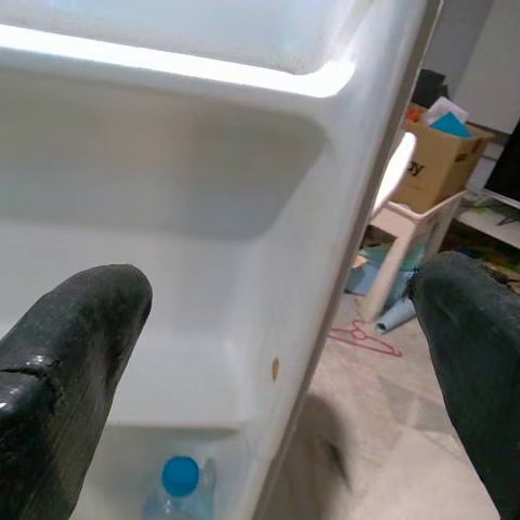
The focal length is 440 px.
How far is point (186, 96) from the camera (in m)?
0.176
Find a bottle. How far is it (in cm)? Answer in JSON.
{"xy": [183, 497], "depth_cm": 35.7}
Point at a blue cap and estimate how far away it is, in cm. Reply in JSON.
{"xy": [181, 470], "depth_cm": 35.0}
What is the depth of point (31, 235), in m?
0.255
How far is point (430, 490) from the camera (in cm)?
94.4
